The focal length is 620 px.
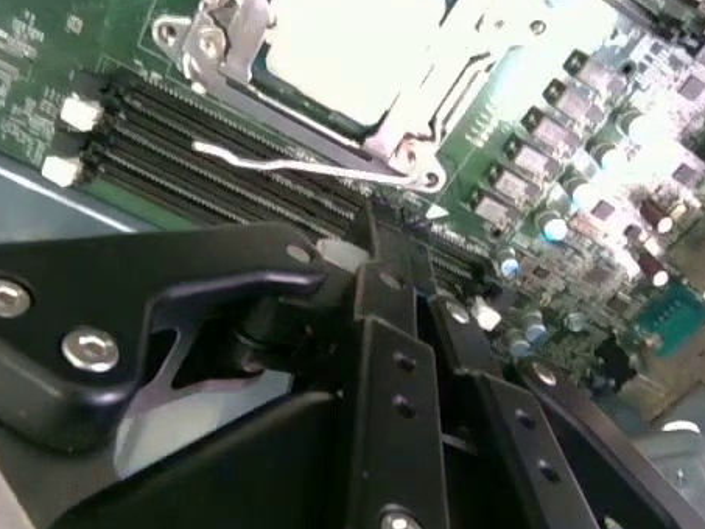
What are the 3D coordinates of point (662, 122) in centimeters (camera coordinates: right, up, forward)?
(9.9, 4.5, 19.9)

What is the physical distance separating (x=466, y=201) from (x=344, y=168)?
4.3 cm

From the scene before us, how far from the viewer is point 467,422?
0.318ft

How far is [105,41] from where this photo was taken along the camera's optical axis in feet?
0.603

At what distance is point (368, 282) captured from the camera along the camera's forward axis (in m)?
0.115

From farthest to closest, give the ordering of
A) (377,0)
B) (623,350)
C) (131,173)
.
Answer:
(623,350) → (131,173) → (377,0)

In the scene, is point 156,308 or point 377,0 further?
point 377,0

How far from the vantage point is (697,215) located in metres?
0.217

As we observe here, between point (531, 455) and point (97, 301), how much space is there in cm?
6.1

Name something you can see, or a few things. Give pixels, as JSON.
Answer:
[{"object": "thin wire lever", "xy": [293, 164]}]

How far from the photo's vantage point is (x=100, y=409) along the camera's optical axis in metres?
0.067

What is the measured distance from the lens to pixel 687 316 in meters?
0.229

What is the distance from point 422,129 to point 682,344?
0.422ft

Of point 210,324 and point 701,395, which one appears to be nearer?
point 210,324

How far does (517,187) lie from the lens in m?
0.203

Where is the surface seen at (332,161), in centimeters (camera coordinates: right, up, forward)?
(-0.7, 3.4, 20.5)

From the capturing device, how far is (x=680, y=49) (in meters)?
0.177
